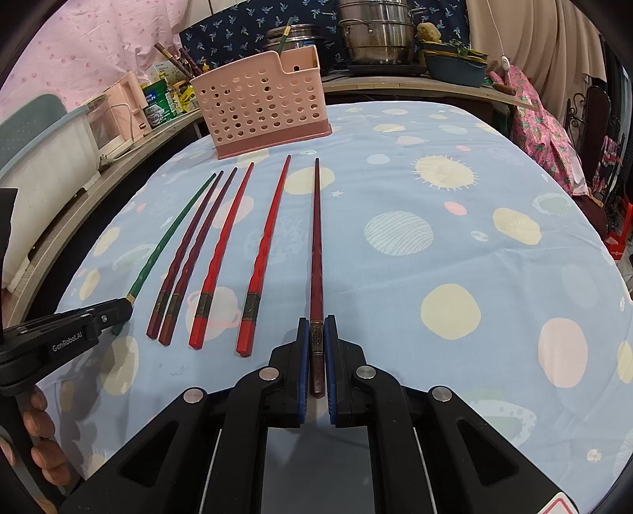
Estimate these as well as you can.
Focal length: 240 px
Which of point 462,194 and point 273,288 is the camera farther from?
point 462,194
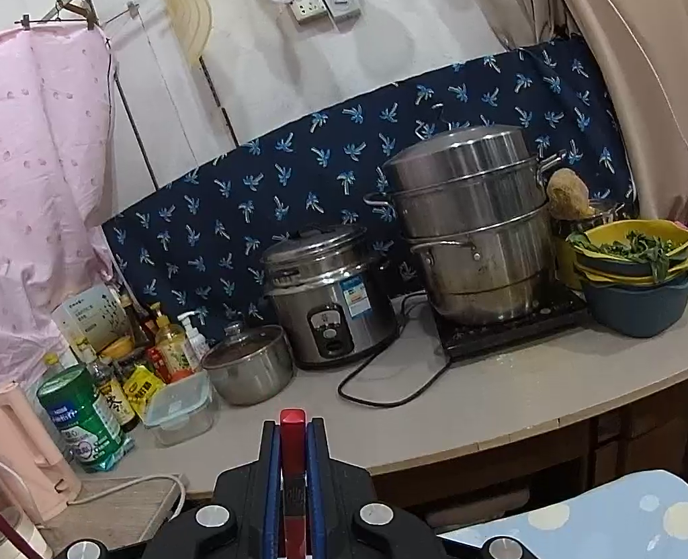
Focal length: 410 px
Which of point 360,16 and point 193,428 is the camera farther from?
point 360,16
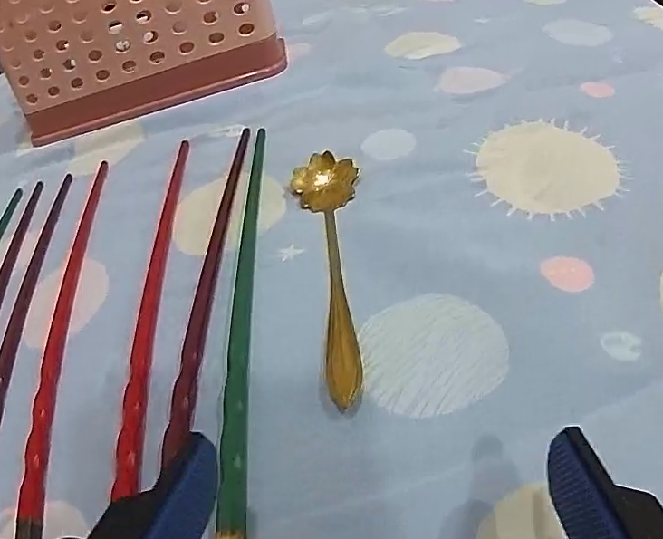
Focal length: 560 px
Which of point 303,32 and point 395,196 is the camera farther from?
point 303,32
